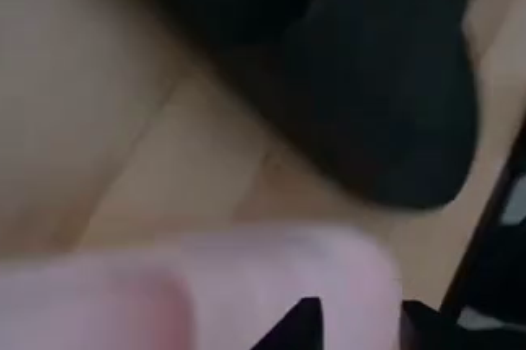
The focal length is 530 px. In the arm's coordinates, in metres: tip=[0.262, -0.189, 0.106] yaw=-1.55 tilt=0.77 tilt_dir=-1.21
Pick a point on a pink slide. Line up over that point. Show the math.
Pink slide: pixel (77, 341)
Spot straight below the gripper: (135, 263)
Offset right in the picture: about -0.030 m
Offset up in the picture: about -0.016 m
Picture right, in the arm's axes = (cos(yaw), sin(yaw)) = (cos(-1.55), sin(-1.55)) = (0.021, -1.000)
Picture up, in the arm's axes = (-sin(yaw), cos(yaw)) = (1.000, 0.021)
Move = offset right * picture right + offset up * picture up = -0.030 * (0.021, -1.000) + (-0.016) * (1.000, 0.021) = (-0.017, 0.030) m
New position = tip + move = (0.262, -0.189) + (-0.017, 0.030) = (0.245, -0.159) m
Distance to move = sqrt((-0.017)^2 + 0.030^2) = 0.034 m
Already lined up (within 0.02 m)? 0.034 >= 0.02, so no
